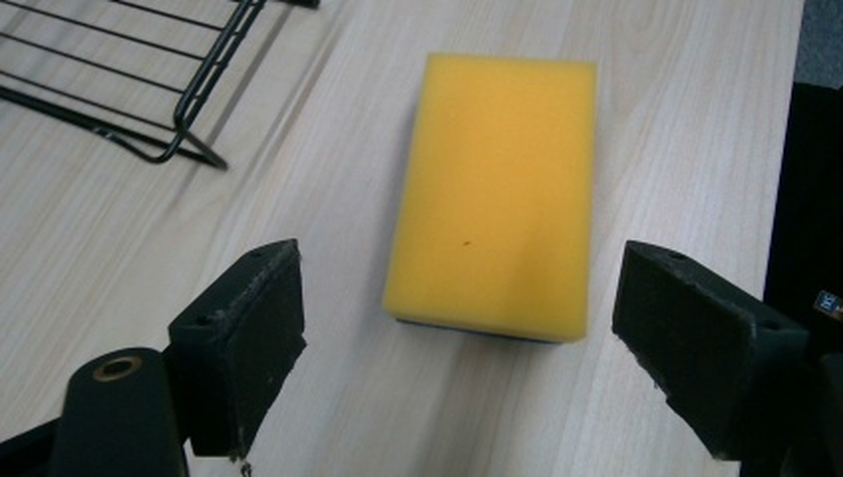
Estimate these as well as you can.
**Looking at the yellow sponge, how wide is it, in mm?**
68 mm

**Camera distance of the yellow sponge, in mm?**
153 mm

